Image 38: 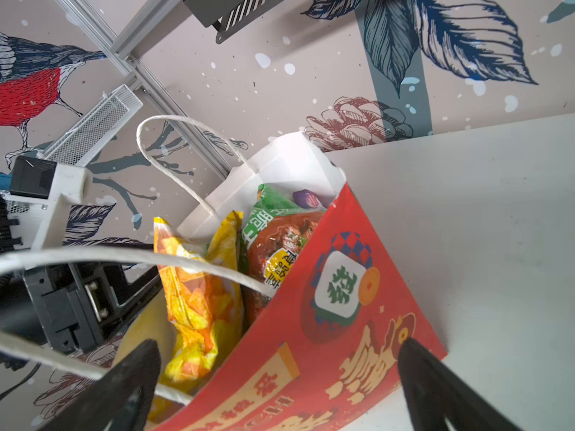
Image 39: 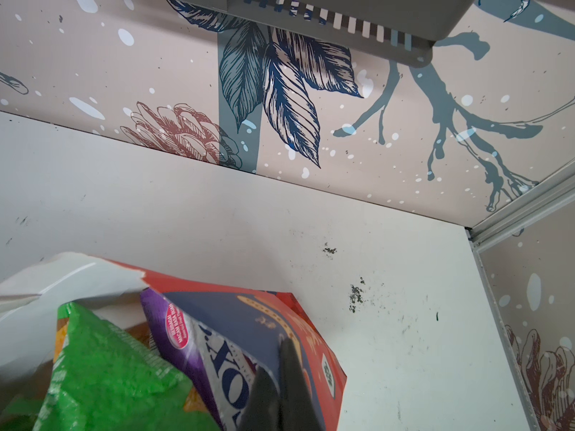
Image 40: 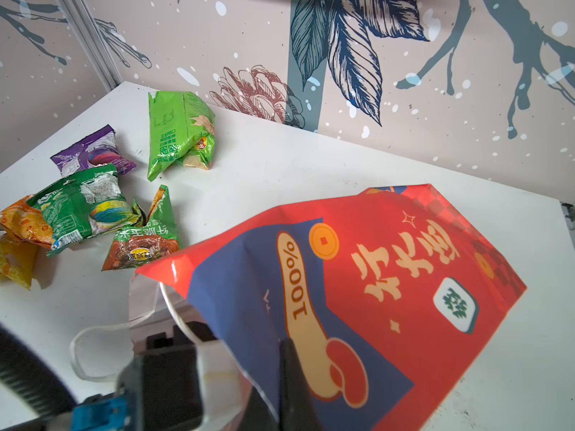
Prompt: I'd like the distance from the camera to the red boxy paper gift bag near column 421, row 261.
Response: around 6.5 in

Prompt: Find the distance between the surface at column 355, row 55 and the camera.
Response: around 18.4 in

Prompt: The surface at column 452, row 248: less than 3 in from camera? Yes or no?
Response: no

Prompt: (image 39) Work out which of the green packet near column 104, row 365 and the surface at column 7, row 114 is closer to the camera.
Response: the green packet near column 104, row 365

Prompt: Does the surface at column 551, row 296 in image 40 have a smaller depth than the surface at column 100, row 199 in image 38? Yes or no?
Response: yes

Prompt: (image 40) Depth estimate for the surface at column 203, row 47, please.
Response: around 22.0 in

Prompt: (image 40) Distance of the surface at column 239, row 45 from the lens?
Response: around 20.8 in

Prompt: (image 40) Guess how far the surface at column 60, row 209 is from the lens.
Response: around 14.1 in

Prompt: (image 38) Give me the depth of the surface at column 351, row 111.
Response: around 20.9 in

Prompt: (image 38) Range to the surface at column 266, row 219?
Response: around 6.9 in

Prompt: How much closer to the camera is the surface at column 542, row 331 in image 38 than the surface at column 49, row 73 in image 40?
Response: 12.2 in

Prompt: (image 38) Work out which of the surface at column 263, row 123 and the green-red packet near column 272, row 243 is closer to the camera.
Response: the green-red packet near column 272, row 243

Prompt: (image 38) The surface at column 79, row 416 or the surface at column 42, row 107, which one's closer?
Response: the surface at column 79, row 416

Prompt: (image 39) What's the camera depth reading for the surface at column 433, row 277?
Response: around 19.9 in

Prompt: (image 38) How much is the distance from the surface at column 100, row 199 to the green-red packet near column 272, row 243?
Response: around 24.7 in

